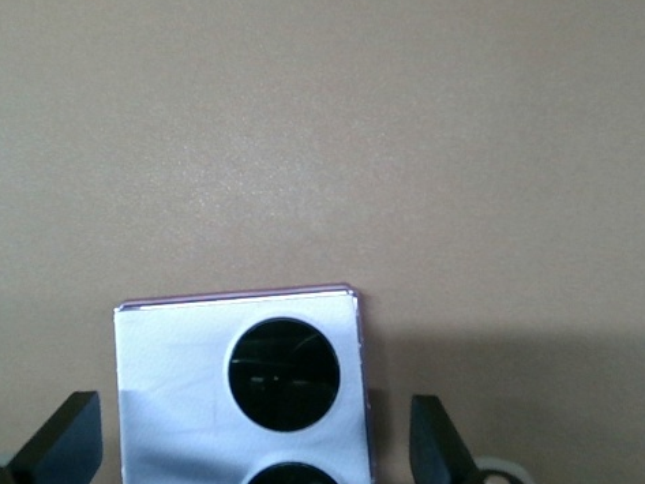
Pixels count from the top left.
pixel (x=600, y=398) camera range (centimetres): 16.2
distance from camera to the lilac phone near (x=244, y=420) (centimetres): 14.6
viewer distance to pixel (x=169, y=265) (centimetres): 17.6
